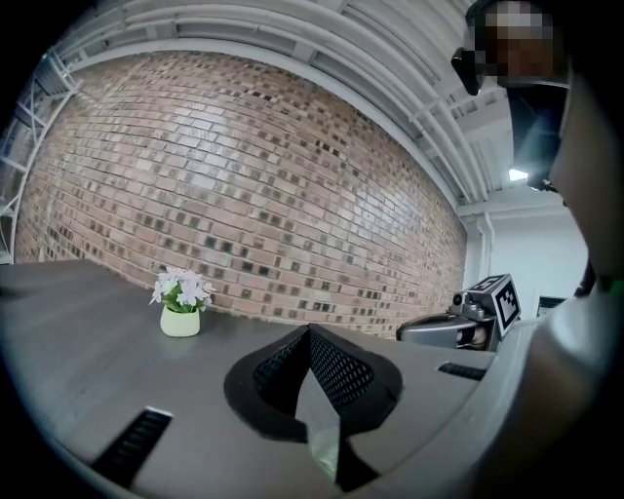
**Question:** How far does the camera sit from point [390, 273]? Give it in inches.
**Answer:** 39.5 in.

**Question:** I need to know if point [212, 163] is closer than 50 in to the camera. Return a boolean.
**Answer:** True

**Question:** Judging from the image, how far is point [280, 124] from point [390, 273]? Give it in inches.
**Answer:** 47.8 in.

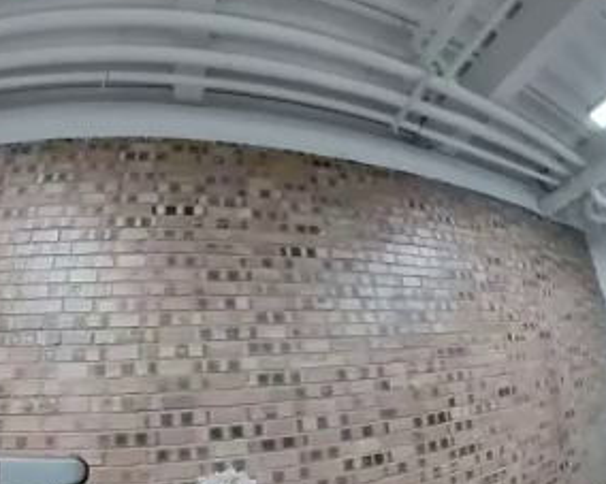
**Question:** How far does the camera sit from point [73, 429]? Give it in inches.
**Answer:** 31.4 in.

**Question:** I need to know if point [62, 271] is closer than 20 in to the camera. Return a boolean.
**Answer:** False

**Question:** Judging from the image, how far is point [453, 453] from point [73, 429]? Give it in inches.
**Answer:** 62.5 in.

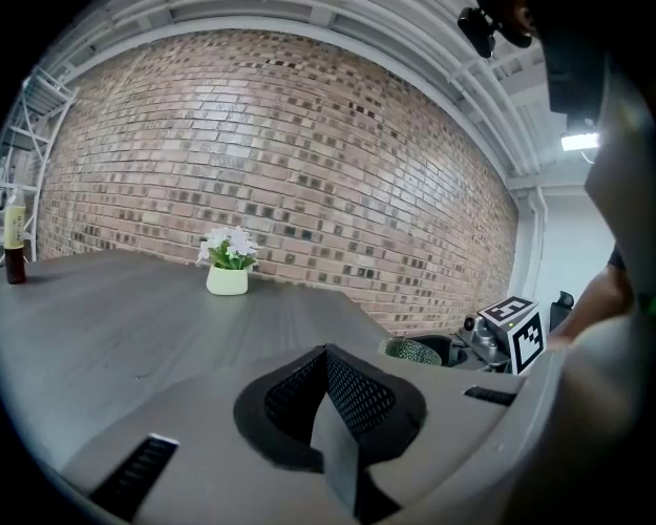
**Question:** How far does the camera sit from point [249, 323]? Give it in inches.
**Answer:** 12.6 in.

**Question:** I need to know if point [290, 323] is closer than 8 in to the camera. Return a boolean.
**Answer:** False

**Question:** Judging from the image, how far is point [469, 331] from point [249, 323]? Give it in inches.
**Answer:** 15.8 in.

